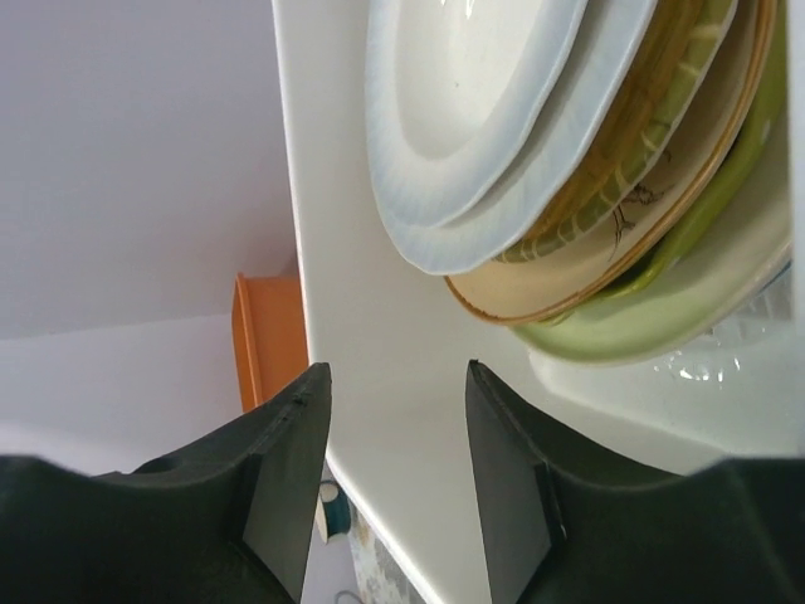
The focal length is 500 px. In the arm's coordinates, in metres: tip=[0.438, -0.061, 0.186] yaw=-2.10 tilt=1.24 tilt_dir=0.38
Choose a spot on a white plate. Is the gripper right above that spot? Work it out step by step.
White plate: at (462, 72)
Spot straight below the gripper: (636, 332)
Offset right in the image ~ -0.067 m
Offset up in the image ~ 0.100 m
Image right, in the arm's axes = (cos(yaw), sin(yaw)) = (cos(-2.10), sin(-2.10)) = (-0.505, -0.863)
Image up, in the arm's axes = (-sin(yaw), cos(yaw)) = (0.863, -0.505)
Move = offset right * image right + offset up * image up = -0.067 * (-0.505, -0.863) + 0.100 * (0.863, -0.505) = (0.120, 0.007) m
New position = tip + move = (0.438, -0.061) + (0.120, 0.007) = (0.558, -0.054) m
Distance to move = sqrt(0.120**2 + 0.007**2) = 0.120 m
Lined up (within 0.02 m)? 0.120 >= 0.02, so no
